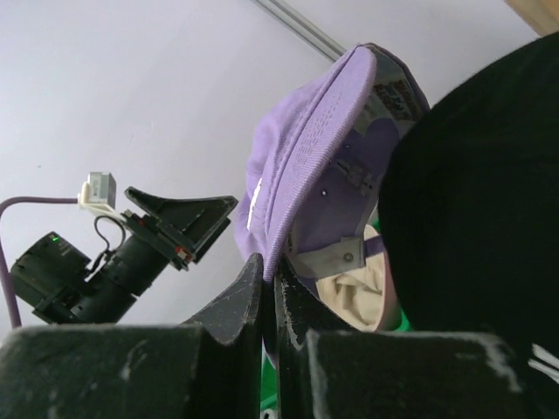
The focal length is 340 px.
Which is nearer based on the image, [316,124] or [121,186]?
[316,124]

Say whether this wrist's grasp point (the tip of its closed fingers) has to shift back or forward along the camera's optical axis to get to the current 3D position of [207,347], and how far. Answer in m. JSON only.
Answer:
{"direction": "back", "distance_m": 0.115}

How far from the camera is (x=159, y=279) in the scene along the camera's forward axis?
0.752 m

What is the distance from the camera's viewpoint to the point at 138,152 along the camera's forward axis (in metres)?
0.730

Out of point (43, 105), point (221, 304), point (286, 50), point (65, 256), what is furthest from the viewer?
point (286, 50)

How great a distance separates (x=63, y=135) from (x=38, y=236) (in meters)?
0.210

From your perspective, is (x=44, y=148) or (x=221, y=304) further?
(x=44, y=148)

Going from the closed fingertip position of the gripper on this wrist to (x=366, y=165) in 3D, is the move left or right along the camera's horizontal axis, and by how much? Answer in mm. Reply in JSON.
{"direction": "right", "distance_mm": 53}

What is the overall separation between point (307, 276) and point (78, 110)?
71.6 cm

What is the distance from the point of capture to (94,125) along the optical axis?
70.8 cm

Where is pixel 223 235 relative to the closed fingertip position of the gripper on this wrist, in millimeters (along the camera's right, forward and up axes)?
(-124, 631, -32)

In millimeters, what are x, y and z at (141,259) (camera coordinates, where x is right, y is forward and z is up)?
(-156, 386, -54)

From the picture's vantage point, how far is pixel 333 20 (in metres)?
0.738

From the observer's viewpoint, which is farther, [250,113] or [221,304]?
[250,113]

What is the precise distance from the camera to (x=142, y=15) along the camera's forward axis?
0.723 m

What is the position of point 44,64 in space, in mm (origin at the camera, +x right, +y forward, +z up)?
(-473, 682, 299)

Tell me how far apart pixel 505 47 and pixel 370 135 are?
21.94 inches

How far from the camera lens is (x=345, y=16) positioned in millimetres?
705

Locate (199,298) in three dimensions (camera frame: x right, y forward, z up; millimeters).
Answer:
(-181, 774, -196)

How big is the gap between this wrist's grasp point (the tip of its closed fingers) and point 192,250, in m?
0.246

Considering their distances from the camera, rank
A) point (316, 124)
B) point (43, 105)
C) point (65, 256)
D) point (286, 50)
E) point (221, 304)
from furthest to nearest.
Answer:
point (286, 50) → point (43, 105) → point (65, 256) → point (316, 124) → point (221, 304)

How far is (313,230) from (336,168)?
37 millimetres

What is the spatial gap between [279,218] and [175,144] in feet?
2.245

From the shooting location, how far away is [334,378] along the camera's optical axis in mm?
31

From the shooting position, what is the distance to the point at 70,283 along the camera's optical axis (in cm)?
36.0

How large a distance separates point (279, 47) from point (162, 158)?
37.3 cm

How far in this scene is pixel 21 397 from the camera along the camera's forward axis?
0.099 feet
